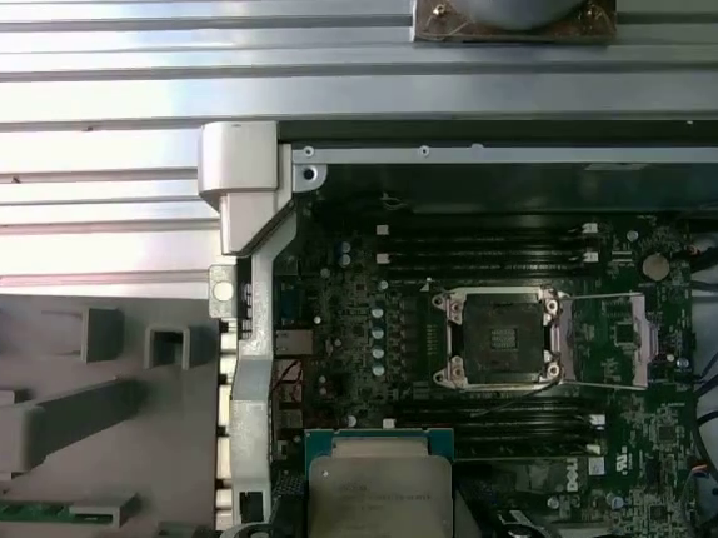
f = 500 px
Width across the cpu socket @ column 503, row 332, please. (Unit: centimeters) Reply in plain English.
To fit around the cpu socket @ column 503, row 332, the fingers should spread 8.0 cm.

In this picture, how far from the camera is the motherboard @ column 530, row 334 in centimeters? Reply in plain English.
The estimated depth of the motherboard @ column 530, row 334 from the camera is 36.2 cm.

